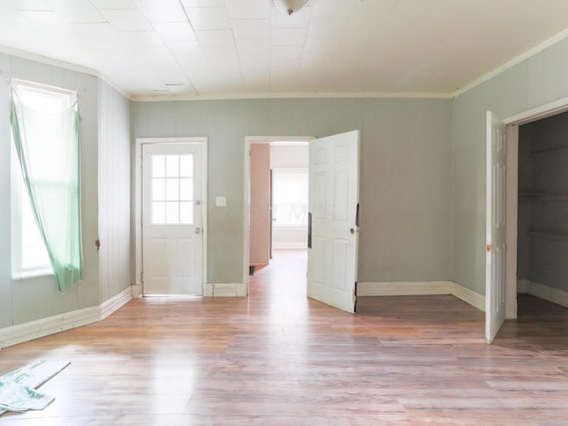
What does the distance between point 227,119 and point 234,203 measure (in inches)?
44.6

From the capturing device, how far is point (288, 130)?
14.9 ft

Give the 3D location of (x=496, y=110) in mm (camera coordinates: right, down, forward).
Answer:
(2331, -1130, 3802)

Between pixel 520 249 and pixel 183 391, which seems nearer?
pixel 183 391

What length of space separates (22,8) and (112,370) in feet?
9.11

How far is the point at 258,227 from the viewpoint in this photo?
681 centimetres

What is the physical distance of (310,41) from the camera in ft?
9.91

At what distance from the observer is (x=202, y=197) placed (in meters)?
4.56

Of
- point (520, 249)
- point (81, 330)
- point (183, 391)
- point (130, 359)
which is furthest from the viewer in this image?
point (520, 249)

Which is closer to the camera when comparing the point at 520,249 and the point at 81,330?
the point at 81,330

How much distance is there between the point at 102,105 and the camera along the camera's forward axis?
3.72m

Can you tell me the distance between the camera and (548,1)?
8.22 feet

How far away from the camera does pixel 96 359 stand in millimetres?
2712

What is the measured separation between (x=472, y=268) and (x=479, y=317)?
677mm

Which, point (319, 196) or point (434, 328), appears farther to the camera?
point (319, 196)

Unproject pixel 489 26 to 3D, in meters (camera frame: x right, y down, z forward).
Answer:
(1.69, -1.54, 2.85)

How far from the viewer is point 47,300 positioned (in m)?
3.24

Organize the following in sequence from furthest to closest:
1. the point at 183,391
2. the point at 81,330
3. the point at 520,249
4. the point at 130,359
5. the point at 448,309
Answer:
1. the point at 520,249
2. the point at 448,309
3. the point at 81,330
4. the point at 130,359
5. the point at 183,391

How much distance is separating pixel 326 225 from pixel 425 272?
5.09ft

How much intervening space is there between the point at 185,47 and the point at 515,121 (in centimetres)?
334

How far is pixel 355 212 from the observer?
3918 mm

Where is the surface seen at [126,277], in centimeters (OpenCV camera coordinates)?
(-207, 85, 437)

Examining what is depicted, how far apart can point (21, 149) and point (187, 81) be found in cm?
186
